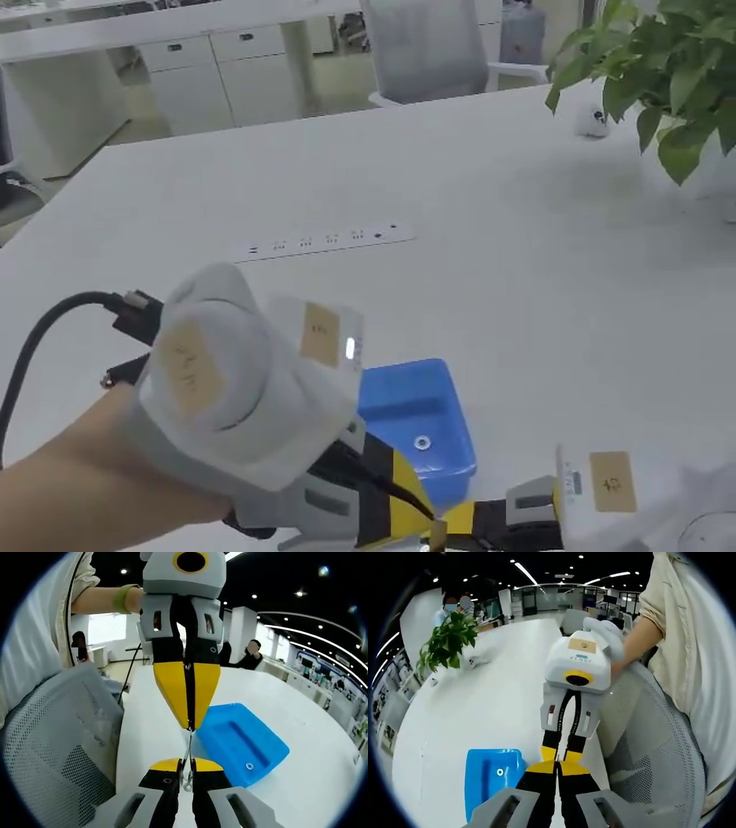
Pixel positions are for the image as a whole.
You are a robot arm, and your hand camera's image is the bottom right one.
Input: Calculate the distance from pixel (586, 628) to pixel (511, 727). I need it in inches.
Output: 10.7 in
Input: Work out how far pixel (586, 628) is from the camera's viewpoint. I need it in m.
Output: 0.109 m
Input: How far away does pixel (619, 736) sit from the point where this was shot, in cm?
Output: 26.9 cm
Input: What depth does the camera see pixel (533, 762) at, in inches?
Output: 9.0 in
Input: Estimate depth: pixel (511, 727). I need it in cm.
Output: 28.6 cm
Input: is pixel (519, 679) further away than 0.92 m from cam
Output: no
